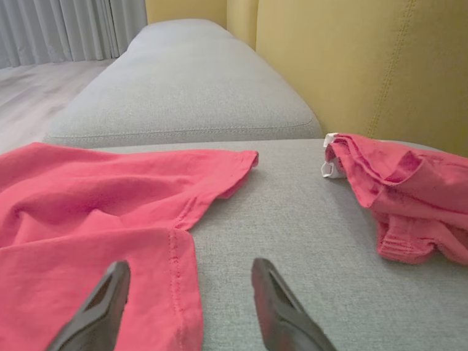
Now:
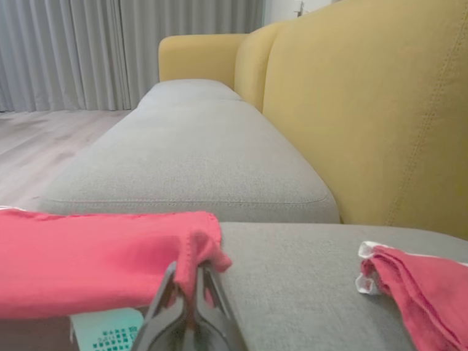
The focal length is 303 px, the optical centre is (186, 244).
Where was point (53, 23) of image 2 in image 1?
out of view
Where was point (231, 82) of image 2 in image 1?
[223, 20]
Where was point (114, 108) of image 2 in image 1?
[102, 57]
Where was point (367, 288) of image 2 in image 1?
[329, 172]
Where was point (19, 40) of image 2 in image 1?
out of view
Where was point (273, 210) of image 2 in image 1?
[261, 134]
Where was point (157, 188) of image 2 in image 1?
[152, 119]
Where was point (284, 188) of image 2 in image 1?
[272, 114]
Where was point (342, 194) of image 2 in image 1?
[327, 120]
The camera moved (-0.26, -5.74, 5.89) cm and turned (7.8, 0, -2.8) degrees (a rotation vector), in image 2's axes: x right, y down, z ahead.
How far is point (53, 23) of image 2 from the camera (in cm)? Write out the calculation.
Match in image 1: out of view, so can't triangulate
Depth by eye ≈ 304.3 cm
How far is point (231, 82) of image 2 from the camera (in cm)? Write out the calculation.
Match in image 1: (223, 20)
Lens distortion: small
Without the rotation = (223, 20) rotated by (-7.8, 0, 2.8) degrees = (229, 80)
Disparity in x = 229 - 231 = -2 px, too small to triangulate
Depth by eye ≈ 244.6 cm
